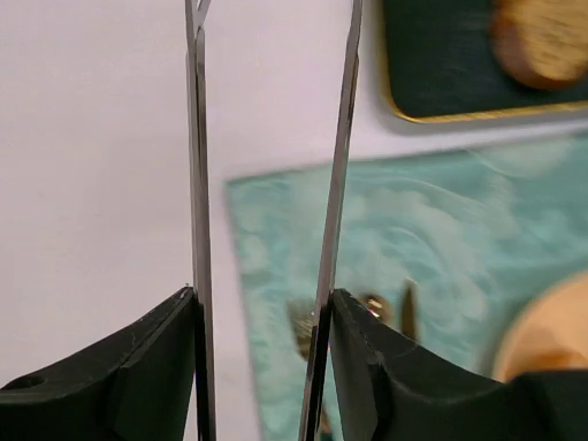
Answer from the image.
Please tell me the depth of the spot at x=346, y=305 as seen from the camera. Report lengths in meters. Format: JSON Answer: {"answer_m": 0.121}
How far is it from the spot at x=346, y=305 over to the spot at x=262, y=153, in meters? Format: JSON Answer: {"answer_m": 0.279}
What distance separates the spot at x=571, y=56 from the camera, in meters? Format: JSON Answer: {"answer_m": 0.349}
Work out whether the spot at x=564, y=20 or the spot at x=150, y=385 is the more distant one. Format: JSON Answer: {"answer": "spot at x=564, y=20"}
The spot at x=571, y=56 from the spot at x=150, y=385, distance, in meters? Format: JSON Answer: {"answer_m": 0.384}
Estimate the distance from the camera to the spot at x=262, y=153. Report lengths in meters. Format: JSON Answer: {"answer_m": 0.385}
